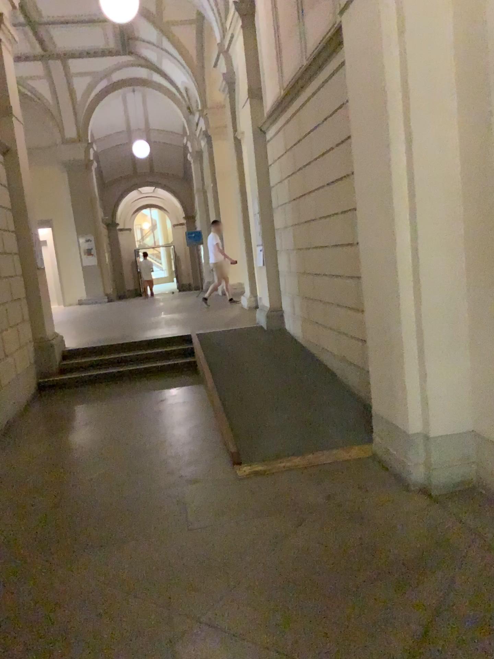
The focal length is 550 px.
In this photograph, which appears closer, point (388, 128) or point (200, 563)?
point (200, 563)

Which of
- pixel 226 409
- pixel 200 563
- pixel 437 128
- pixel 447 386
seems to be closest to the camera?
pixel 200 563

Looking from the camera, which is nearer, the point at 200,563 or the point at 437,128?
the point at 200,563

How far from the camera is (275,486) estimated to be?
3.45 metres

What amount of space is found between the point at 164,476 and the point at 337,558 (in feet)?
5.15

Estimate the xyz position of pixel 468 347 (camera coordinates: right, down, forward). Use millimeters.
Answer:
(1233, 112, 3064)

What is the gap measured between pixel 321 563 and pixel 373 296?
167 centimetres

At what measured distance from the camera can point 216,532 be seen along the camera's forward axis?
9.68 ft

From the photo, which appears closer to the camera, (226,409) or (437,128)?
(437,128)

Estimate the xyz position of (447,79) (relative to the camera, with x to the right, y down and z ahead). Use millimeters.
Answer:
(1038, -1287, 2844)

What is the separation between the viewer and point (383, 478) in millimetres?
3402

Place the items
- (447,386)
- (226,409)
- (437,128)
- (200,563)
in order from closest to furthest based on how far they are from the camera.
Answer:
(200,563) → (437,128) → (447,386) → (226,409)

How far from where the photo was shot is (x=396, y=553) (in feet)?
8.47

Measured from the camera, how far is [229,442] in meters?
4.19

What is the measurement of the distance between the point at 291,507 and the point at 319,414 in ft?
4.83

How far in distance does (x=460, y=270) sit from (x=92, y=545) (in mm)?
2502

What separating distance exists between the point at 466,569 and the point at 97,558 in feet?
5.84

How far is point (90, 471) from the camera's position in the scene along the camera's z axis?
13.2ft

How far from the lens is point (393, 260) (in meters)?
3.12

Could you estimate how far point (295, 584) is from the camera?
2.43 m

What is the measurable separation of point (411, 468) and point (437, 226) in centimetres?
141

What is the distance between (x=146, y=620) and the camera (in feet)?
7.52

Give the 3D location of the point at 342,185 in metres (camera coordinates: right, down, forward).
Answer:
(0.81, -1.23, 4.73)
